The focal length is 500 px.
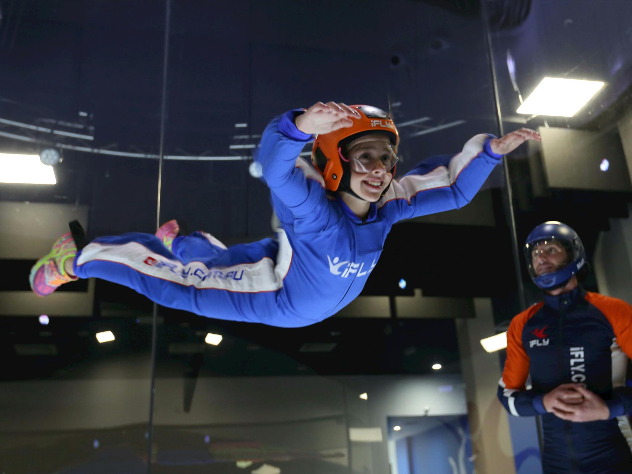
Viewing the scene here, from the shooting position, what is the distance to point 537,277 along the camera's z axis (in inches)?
85.2

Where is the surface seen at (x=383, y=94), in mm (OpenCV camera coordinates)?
(469, -993, 3514)

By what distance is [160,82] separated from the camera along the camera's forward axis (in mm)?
3381

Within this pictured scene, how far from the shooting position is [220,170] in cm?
328

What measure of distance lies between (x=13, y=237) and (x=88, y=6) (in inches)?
65.5

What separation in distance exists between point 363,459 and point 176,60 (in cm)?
283

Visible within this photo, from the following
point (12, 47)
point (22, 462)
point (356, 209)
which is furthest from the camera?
point (12, 47)

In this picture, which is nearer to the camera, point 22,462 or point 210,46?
point 22,462

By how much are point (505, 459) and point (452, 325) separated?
83 cm

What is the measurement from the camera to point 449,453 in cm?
298

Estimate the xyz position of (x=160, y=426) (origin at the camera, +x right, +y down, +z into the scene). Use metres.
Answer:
(-0.88, 1.08, 2.86)

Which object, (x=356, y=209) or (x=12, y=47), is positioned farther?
(x=12, y=47)

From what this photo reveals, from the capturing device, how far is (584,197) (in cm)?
305

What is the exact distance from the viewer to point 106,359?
2.93m

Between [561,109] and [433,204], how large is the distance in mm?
1644

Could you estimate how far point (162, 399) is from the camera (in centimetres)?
291

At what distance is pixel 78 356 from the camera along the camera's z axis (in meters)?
2.91

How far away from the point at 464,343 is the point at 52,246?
8.54ft

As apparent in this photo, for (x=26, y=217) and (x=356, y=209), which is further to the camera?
(x=26, y=217)

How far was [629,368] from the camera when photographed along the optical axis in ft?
6.62

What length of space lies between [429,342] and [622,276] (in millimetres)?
1156

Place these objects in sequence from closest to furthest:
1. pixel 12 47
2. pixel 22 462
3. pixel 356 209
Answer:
pixel 356 209 → pixel 22 462 → pixel 12 47

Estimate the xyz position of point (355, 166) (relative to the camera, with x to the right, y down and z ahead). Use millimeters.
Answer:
(142, -250, 1785)
